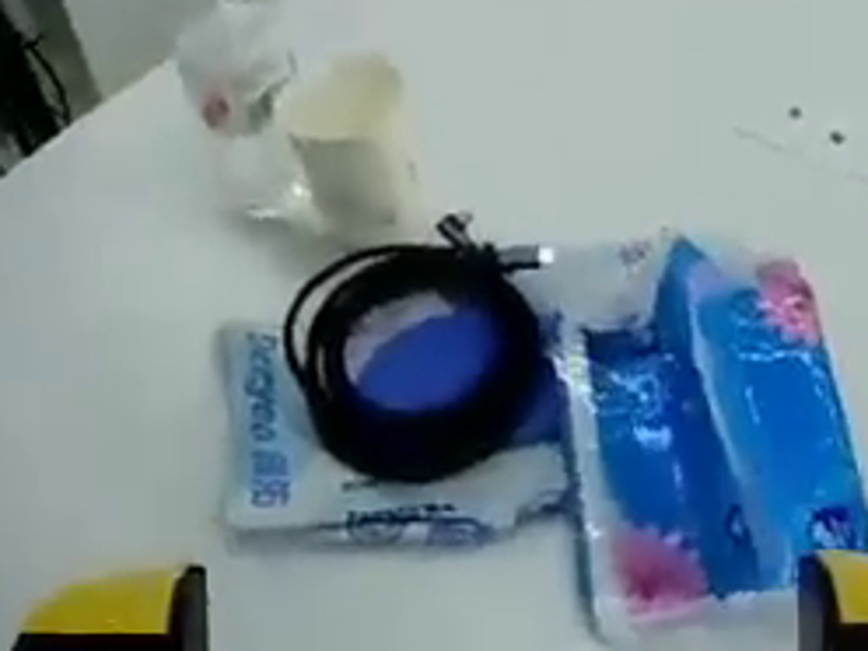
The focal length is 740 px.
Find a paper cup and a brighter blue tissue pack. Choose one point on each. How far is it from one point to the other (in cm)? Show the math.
Paper cup: pixel (341, 120), depth: about 32.5 cm
Brighter blue tissue pack: pixel (715, 470), depth: about 22.4 cm
Gap in the image plane: about 19.2 cm
Depth gap = 32.5 - 22.4 = 10.1 cm
Straight-line distance = sqrt(gap in the image plane^2 + depth gap^2) = sqrt(19.2^2 + 10.1^2) = 21.7 cm
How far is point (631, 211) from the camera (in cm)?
37.8
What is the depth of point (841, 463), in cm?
22.7
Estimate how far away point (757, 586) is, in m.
0.192
